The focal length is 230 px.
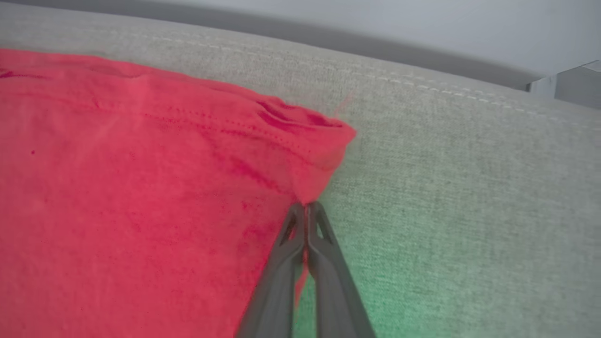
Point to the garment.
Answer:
(140, 188)

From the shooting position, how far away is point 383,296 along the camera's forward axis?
0.125 meters

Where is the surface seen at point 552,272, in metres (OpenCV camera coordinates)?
(0.157, 0.065, 0.133)

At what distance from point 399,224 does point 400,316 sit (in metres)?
0.050

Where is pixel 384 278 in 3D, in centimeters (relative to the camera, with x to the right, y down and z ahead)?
(4.8, 6.1, 12.7)

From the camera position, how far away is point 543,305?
0.432ft

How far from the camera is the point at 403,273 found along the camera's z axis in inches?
4.98

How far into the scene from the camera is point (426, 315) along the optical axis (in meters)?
0.125

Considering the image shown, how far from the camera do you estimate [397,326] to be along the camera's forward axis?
126 millimetres

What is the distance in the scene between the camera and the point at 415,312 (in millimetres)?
124

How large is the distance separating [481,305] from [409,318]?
0.040 m

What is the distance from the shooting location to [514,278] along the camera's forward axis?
4.58 inches

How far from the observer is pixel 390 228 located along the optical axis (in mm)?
132
